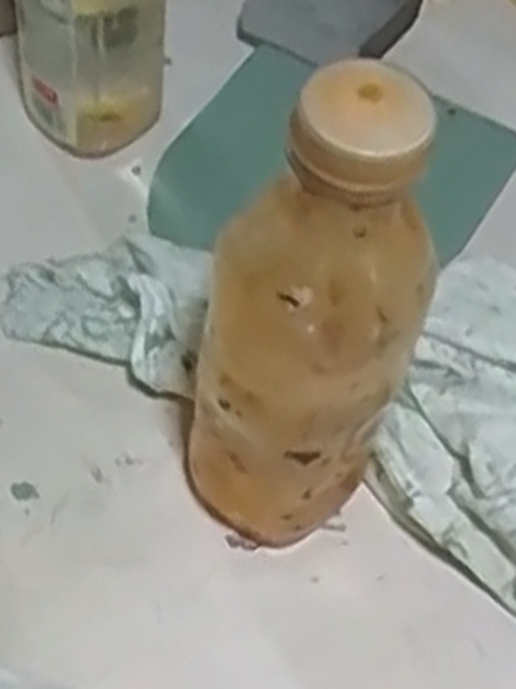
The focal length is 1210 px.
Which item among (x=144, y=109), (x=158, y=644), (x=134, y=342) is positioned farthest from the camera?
(x=144, y=109)

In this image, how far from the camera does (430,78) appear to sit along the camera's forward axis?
64.6cm

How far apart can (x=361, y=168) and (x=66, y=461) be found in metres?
0.221

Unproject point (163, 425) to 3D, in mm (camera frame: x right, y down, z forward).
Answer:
(-41, 35, 516)

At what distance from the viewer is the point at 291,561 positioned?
484 mm

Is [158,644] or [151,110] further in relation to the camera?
[151,110]

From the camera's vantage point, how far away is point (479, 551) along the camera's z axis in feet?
1.548

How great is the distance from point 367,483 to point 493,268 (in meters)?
0.105

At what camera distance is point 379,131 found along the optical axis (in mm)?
327

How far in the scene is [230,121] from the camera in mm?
603

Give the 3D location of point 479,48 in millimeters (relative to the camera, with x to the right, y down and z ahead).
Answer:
(119, -159, 663)

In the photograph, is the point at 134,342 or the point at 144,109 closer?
the point at 134,342

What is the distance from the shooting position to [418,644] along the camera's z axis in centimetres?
46.2

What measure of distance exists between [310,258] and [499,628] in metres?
0.190

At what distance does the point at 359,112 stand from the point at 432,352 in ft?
0.575

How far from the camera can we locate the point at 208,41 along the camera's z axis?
71.9 cm

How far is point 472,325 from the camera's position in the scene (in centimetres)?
48.8

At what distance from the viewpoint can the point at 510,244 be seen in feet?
1.914

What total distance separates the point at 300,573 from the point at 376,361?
0.130 m

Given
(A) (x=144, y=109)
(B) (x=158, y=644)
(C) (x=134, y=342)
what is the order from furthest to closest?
(A) (x=144, y=109) > (C) (x=134, y=342) > (B) (x=158, y=644)

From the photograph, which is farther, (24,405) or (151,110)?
(151,110)

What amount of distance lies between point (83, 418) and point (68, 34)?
16.9 cm

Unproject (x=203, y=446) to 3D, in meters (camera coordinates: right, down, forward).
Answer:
(-0.021, 0.039, 0.460)
